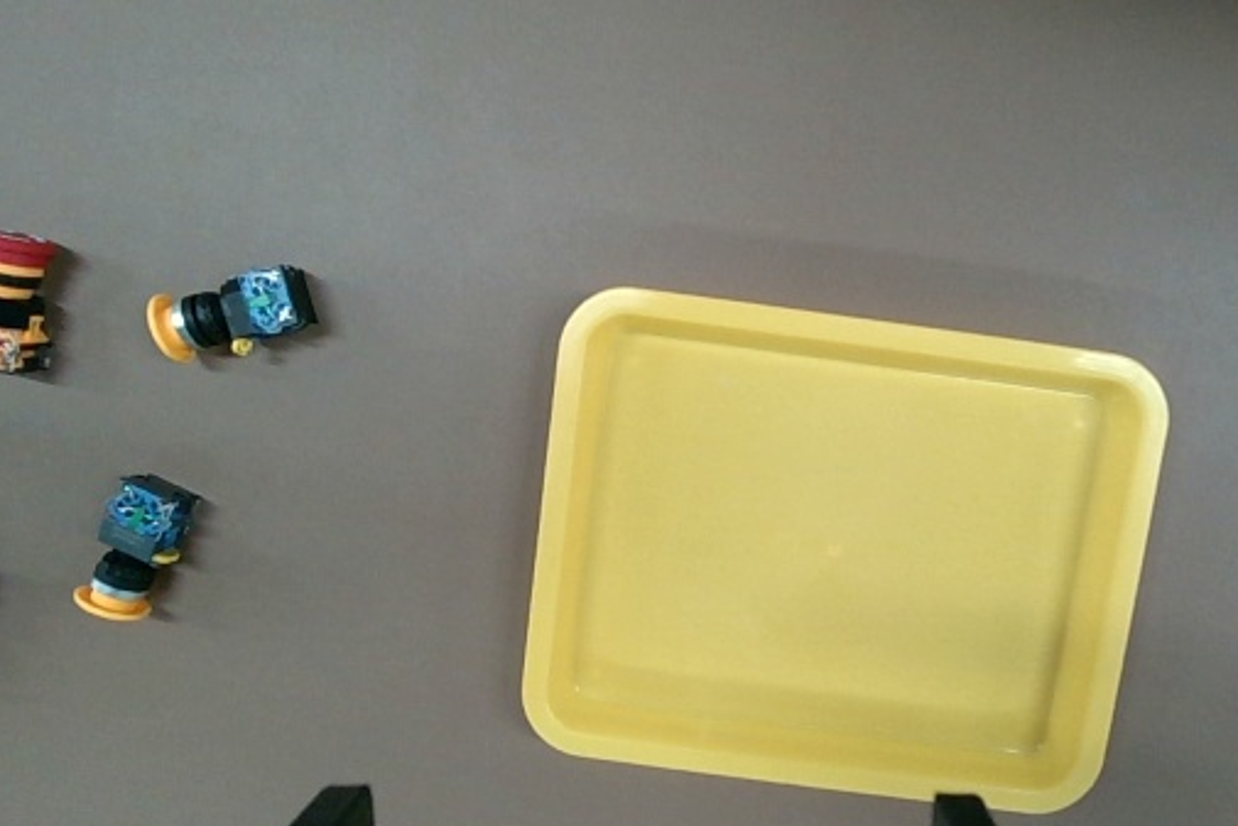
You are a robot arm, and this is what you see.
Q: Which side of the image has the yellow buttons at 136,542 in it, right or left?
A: left
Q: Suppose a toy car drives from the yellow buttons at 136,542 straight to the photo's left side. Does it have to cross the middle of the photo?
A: no
